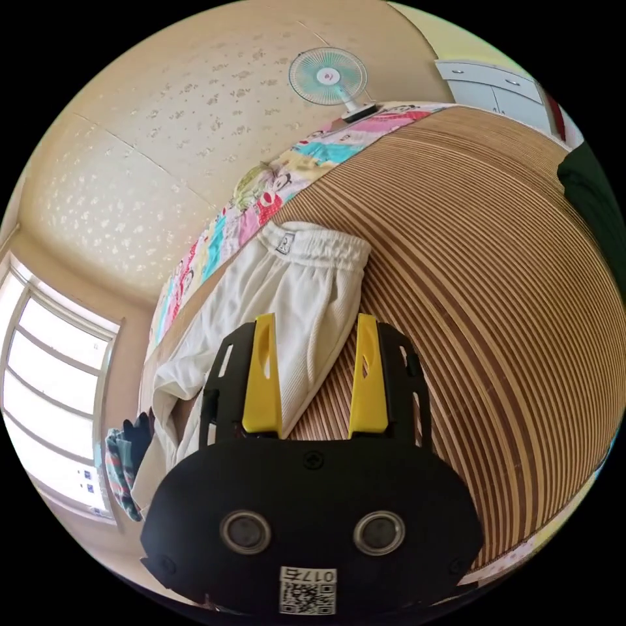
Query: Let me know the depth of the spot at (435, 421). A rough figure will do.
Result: 13 cm
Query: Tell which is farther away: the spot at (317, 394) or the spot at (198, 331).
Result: the spot at (198, 331)
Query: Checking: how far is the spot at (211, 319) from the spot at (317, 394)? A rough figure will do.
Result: 37 cm
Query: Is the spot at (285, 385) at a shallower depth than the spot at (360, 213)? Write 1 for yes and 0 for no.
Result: 1
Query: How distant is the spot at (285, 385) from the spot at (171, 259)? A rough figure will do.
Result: 174 cm
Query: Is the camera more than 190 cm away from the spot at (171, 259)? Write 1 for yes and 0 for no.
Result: 0
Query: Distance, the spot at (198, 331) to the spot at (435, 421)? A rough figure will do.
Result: 57 cm
